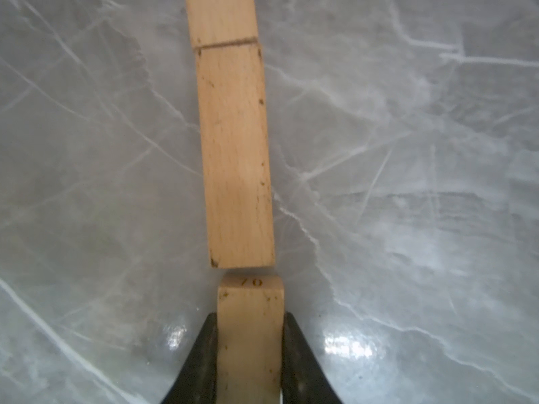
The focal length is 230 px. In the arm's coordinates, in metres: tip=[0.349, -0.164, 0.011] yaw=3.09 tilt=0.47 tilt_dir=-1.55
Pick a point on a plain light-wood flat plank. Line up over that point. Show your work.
Plain light-wood flat plank: at (250, 297)
Spot straight below the gripper: (248, 327)
Gap right in the picture ≈ 0.001 m
Gap up in the picture ≈ 0.016 m
Picture right, in the arm's axes = (cos(yaw), sin(yaw)) = (cos(3.09), sin(3.09)) = (-0.999, 0.052)
Picture up, in the arm's axes = (-sin(yaw), cos(yaw)) = (-0.052, -0.999)
Move = gap right × picture right + gap up × picture up = 0.001 × (-0.999, 0.052) + 0.016 × (-0.052, -0.999) = (-0.002, -0.016) m
Target = tip + move = (0.349, -0.164) + (-0.002, -0.016) = (0.347, -0.180) m
Length of the move = √((-0.002)² + (-0.016)²) = 0.016 m
Lined up before the move (within 0.02 m)? 0.016 < 0.02, so yes
